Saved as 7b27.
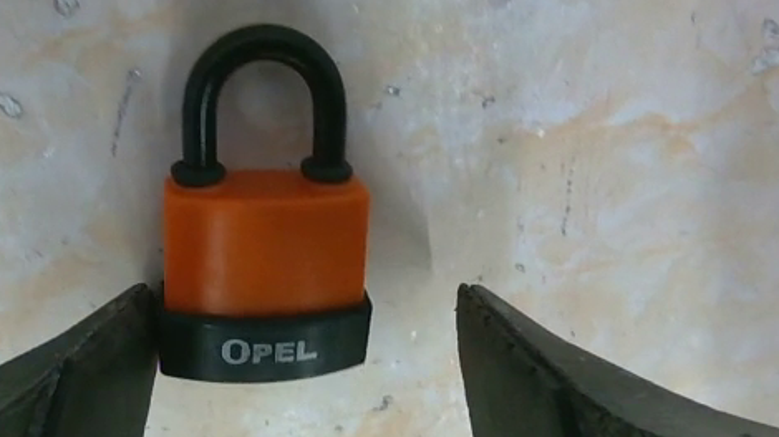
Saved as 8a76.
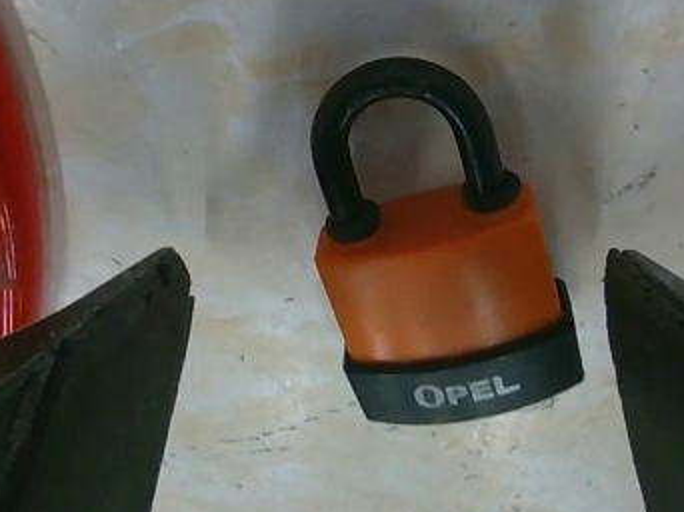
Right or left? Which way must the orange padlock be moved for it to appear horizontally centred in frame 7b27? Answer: Right
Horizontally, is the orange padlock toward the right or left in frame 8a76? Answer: Right
